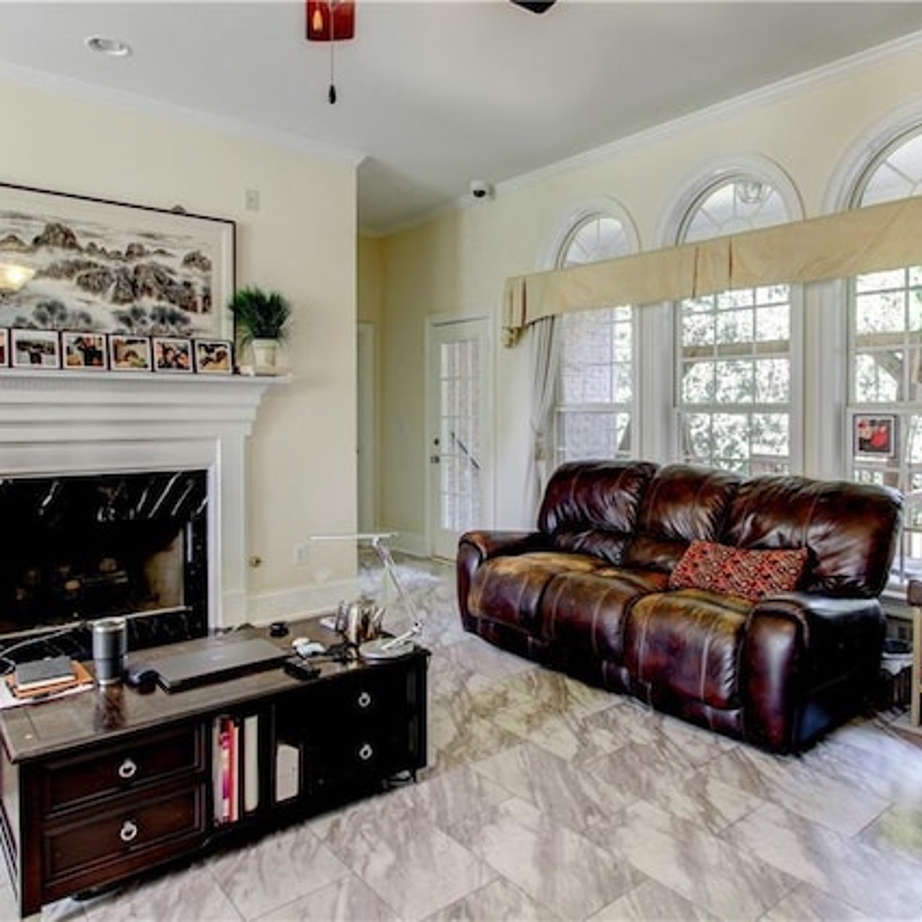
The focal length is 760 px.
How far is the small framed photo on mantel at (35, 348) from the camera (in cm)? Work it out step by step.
Endpoints: (11, 348), (59, 348)
Actual size ≈ 24.4 cm
Size in the image = 59 − 11 = 48 px
Depth = focal length × actual size / size in the image = 760 × 24.4 / 48 = 386.3 cm
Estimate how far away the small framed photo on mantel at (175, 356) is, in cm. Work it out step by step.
Endpoints: (152, 354), (193, 354)
Actual size ≈ 23.1 cm
Size in the image = 193 − 152 = 41 px
Depth = focal length × actual size / size in the image = 760 × 23.1 / 41 = 428.2 cm
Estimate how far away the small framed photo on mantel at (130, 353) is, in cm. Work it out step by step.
Endpoints: (108, 353), (152, 353)
Actual size ≈ 23.5 cm
Size in the image = 152 − 108 = 44 px
Depth = focal length × actual size / size in the image = 760 × 23.5 / 44 = 405.9 cm
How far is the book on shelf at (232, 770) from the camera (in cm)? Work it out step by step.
Endpoints: (232, 717), (231, 823)
Actual size ≈ 30.6 cm
Size in the image = √((232 − 231)² + (823 − 717)²) = 106 px
Depth = focal length × actual size / size in the image = 760 × 30.6 / 106 = 219.4 cm
